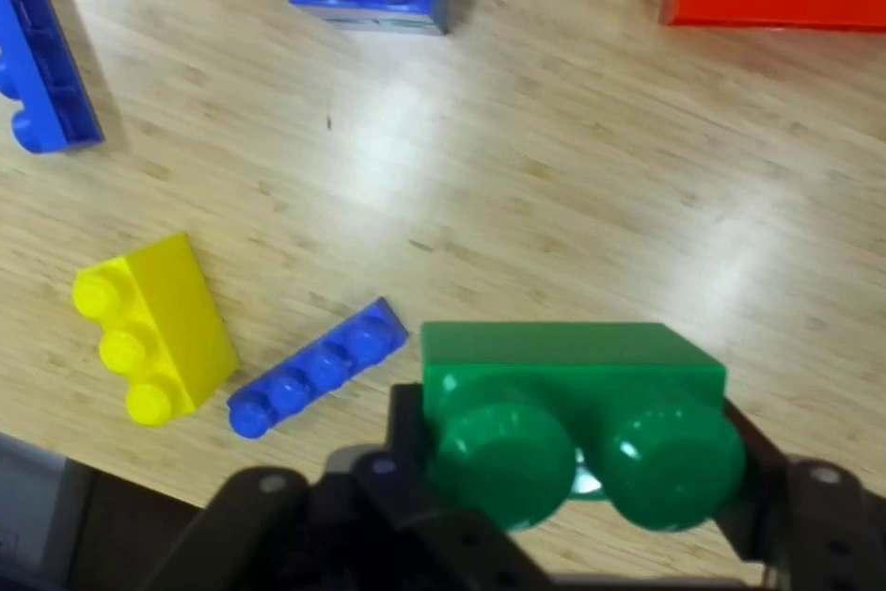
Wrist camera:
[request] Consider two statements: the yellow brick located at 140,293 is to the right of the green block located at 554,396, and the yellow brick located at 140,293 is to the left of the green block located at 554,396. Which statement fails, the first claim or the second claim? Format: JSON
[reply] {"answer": "the first claim"}
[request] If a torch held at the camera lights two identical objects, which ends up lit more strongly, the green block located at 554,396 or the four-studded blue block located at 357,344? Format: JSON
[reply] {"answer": "the green block"}
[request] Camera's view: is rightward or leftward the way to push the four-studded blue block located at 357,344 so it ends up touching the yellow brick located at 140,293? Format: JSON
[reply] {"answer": "leftward"}
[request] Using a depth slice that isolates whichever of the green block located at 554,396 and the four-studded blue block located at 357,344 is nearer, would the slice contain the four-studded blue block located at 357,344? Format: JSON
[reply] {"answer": "no"}
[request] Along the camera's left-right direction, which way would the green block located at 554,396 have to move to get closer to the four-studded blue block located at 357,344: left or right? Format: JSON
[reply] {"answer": "left"}
